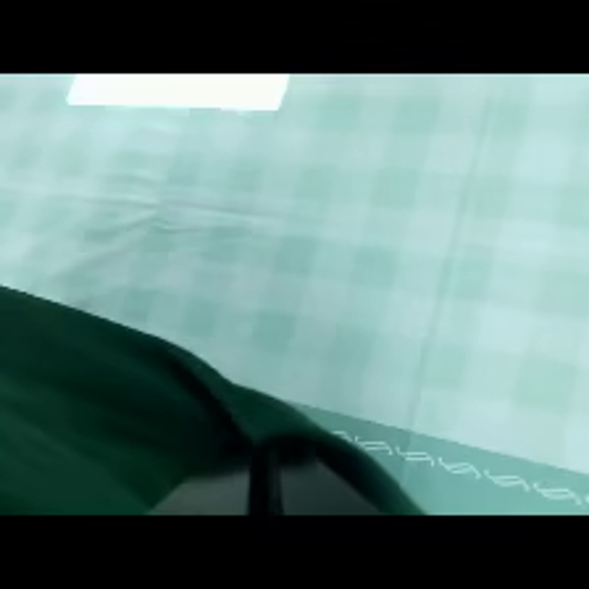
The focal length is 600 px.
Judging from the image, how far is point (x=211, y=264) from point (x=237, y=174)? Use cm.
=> 10.4 cm
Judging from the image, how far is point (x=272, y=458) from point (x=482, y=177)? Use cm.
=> 46.1 cm
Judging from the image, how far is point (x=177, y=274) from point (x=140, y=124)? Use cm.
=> 20.4 cm
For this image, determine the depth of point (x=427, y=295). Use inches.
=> 21.0 in
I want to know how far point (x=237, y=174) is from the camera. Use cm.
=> 64.7 cm
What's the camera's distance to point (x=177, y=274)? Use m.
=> 0.636 m
